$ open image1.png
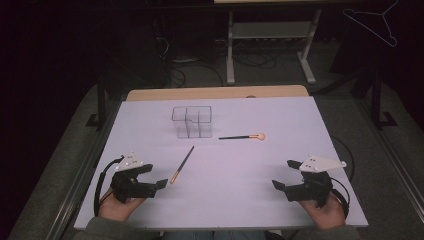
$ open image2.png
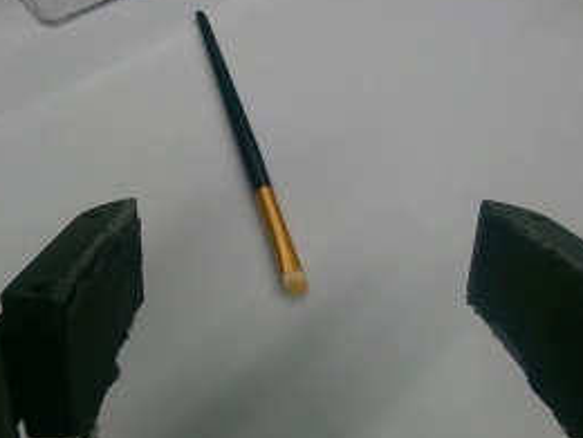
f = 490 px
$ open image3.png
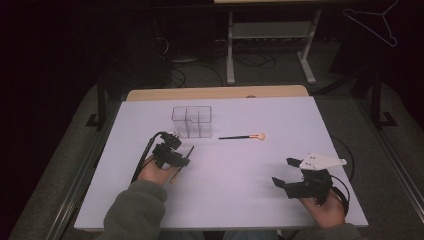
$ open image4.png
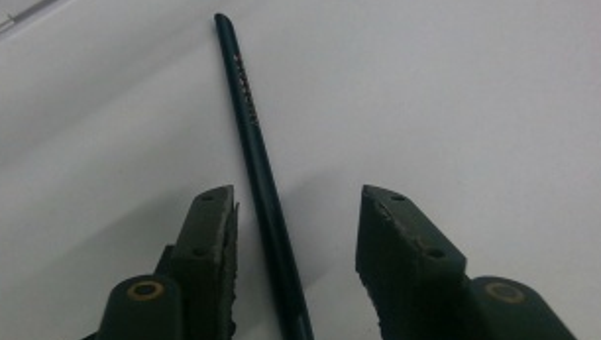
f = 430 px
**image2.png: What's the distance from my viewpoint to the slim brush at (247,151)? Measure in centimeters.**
about 20.0 cm

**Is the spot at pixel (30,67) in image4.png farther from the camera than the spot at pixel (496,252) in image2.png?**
yes

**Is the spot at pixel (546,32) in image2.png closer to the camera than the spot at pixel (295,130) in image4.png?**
no

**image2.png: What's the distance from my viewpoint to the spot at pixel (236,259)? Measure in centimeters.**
about 18.1 cm

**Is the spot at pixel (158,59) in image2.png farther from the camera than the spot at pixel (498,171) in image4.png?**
yes

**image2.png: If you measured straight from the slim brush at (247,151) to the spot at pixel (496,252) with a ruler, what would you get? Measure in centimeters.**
about 12.6 cm

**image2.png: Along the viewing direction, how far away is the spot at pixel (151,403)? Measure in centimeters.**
about 15.4 cm

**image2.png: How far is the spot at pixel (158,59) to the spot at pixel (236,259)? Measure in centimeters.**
about 10.8 cm

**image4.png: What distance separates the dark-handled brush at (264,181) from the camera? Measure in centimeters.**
about 12.5 cm

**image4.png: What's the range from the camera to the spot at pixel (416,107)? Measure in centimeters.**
about 14.1 cm

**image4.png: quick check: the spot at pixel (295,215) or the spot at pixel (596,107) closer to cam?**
the spot at pixel (295,215)

